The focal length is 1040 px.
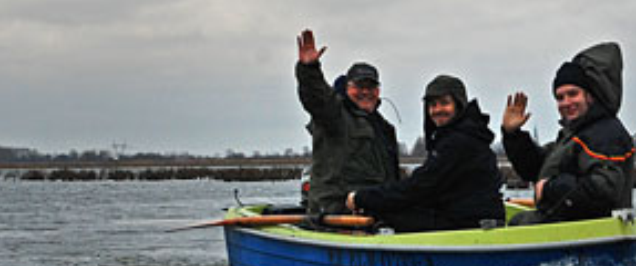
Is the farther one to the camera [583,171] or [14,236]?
[14,236]

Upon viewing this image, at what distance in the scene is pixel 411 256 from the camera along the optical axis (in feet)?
27.0

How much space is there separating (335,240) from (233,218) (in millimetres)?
1920

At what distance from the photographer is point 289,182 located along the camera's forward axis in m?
55.2

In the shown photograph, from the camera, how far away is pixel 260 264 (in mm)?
9960

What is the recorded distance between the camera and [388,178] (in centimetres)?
990

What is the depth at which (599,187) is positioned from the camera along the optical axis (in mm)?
7801

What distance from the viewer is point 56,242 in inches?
736

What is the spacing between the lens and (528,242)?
7.87 metres

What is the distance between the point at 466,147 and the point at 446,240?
797 millimetres

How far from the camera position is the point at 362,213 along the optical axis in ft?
30.8

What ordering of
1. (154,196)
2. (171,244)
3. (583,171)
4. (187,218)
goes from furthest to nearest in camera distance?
(154,196)
(187,218)
(171,244)
(583,171)

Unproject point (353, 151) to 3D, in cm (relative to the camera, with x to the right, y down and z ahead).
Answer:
(33, 17, 959)

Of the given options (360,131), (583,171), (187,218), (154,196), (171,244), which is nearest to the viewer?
(583,171)

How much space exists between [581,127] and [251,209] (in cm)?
482

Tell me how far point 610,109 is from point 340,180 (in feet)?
8.80

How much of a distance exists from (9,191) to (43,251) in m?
30.1

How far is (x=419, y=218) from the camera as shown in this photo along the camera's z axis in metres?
8.82

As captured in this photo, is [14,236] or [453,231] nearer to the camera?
[453,231]

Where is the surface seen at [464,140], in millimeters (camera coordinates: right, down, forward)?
(1187, 64, 8341)

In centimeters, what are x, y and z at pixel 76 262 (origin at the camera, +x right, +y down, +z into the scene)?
(-340, 183, 1512)

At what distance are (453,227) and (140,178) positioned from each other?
55.1 metres

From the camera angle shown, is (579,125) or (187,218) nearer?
(579,125)
